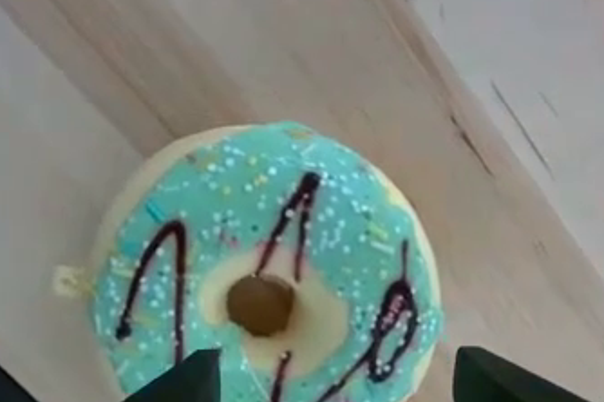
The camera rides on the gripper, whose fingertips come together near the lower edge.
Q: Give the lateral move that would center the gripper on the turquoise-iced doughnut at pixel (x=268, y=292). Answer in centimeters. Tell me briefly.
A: 1.7 centimeters to the left, approximately.
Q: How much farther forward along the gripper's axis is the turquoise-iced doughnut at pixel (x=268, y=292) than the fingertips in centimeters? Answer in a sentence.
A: I'd say 2.8 centimeters.
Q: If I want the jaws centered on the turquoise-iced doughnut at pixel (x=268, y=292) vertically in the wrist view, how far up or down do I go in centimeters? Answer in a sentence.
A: Jog 0.6 centimeters up.
